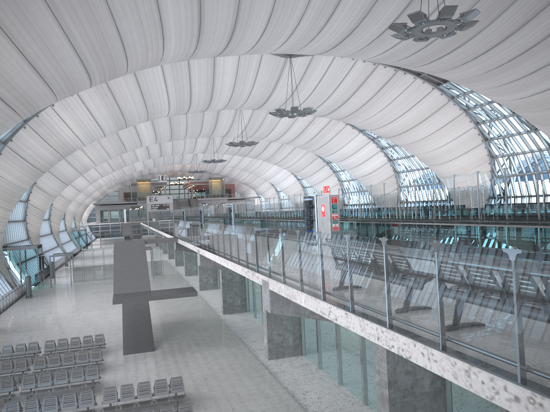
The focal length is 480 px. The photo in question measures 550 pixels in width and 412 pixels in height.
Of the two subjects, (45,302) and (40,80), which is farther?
(45,302)

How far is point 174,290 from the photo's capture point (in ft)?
72.0

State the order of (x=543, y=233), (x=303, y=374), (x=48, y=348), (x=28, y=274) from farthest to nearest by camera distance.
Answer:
1. (x=28, y=274)
2. (x=48, y=348)
3. (x=303, y=374)
4. (x=543, y=233)

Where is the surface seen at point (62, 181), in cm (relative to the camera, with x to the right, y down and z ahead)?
(-2570, -301, 5748)

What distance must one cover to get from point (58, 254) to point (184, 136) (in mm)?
23263

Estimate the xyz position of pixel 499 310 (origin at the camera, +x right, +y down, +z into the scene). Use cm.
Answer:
(182, 85, 386)

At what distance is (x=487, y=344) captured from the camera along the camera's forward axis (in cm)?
400

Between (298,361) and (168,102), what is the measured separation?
29.1m

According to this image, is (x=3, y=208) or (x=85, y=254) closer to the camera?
(x=3, y=208)

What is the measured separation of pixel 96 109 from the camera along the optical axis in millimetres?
38869

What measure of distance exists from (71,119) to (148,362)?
24847mm

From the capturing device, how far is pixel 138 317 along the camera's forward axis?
25.1 m

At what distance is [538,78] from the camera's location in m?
32.9

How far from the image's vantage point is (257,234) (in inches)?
429

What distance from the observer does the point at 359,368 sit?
1588 centimetres

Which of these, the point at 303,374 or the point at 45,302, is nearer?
the point at 303,374

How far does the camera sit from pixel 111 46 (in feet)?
77.9

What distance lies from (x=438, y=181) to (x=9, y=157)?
3454 centimetres

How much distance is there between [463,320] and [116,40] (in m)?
23.3

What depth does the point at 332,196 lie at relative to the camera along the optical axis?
15.4 m

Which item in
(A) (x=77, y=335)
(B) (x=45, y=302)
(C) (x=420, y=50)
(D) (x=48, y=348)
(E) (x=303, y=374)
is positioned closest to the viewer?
(E) (x=303, y=374)

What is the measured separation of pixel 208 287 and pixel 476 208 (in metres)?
29.9

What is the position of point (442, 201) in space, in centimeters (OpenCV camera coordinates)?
(502, -14, 1430)
